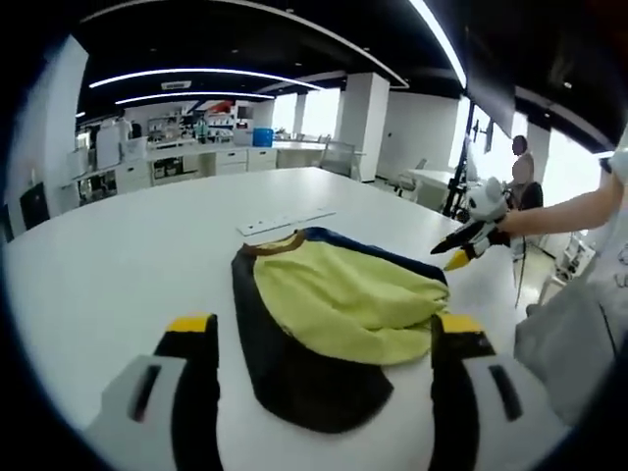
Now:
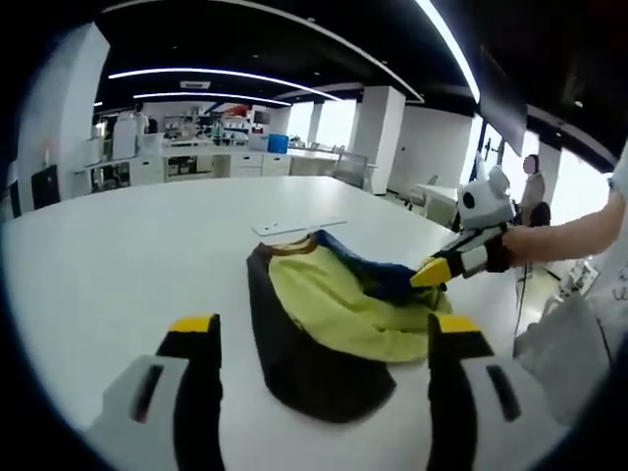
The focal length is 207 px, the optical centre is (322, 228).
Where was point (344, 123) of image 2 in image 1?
[329, 112]
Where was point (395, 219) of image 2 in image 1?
[386, 207]
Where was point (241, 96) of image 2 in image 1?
[224, 93]
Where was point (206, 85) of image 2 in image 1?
[187, 85]
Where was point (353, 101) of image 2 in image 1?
[337, 90]
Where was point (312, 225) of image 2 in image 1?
[299, 219]
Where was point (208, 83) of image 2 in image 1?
[189, 83]
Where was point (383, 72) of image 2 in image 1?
[366, 59]
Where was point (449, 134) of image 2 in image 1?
[436, 118]
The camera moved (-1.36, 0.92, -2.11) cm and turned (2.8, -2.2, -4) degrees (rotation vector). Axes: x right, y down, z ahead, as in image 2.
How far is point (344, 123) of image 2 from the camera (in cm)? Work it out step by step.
Match in image 1: (329, 112)
Lens distortion: too large to triangulate
Estimated depth ~ 535.8 cm
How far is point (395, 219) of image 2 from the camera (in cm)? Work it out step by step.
Match in image 1: (386, 207)
Lens distortion: small
With the camera's turn undone = (386, 207) rotated by (-2.8, 2.2, 4) degrees = (396, 222)
Shift in y = 222 - 219 = 3 px, too small to triangulate
Estimated depth ~ 76.2 cm
